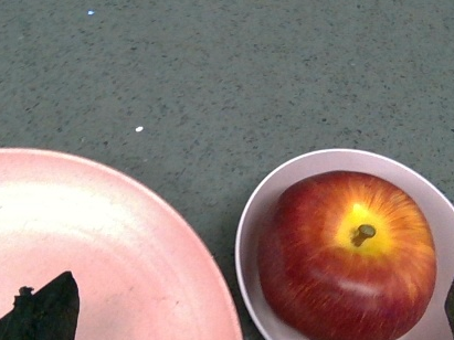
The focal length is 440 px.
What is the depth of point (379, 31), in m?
0.34
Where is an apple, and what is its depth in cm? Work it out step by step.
Position in the image: (347, 263)
Edge pixels: (257, 259), (435, 259)
Apparent size = 435 - 257 = 178 px
Real size ≈ 7.3 cm
Depth = focal length · real size / apparent size = 440 · 7.3 / 178 = 18.0 cm
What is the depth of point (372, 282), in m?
0.17
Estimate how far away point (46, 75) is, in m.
0.29
